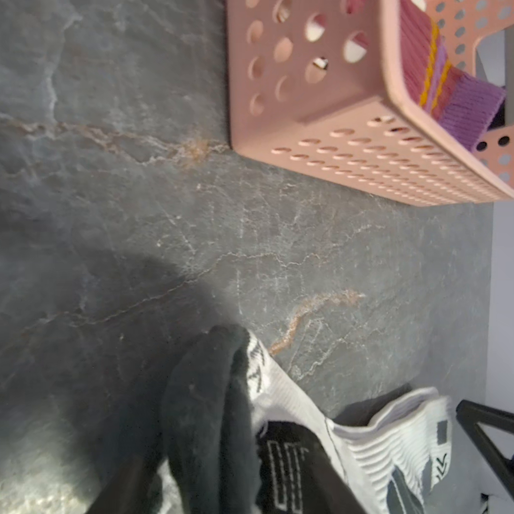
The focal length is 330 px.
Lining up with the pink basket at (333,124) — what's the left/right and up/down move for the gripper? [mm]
44 millimetres right, then 83 millimetres up
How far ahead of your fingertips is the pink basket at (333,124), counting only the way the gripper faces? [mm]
77 millimetres
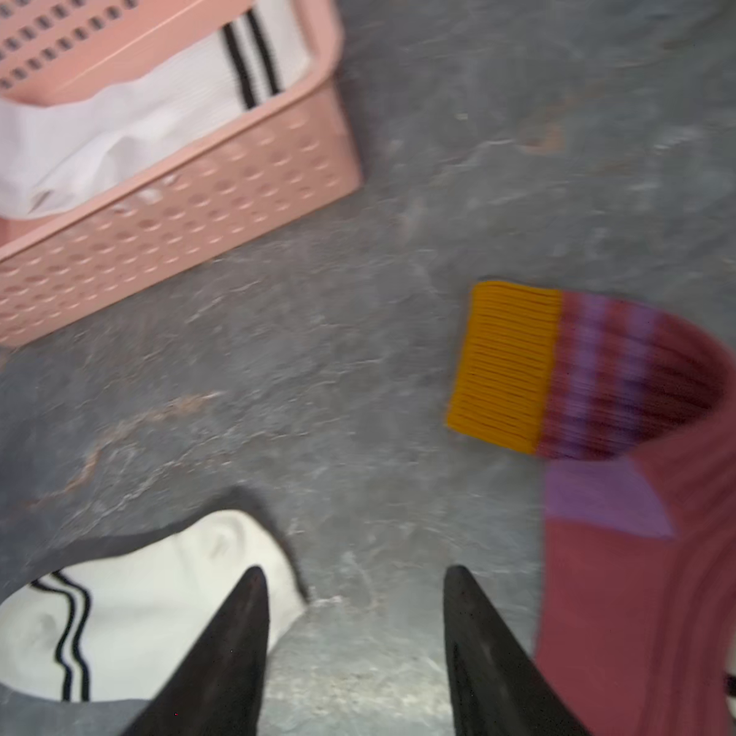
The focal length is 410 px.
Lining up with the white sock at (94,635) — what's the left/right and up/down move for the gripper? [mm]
151 millimetres left, then 152 millimetres down
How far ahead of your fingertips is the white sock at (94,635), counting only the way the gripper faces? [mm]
83 millimetres
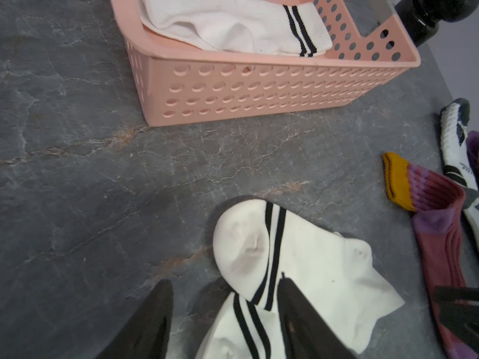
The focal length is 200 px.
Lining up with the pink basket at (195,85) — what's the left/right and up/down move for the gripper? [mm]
16 millimetres left, then 79 millimetres up
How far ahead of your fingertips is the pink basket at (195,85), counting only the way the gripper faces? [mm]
79 millimetres
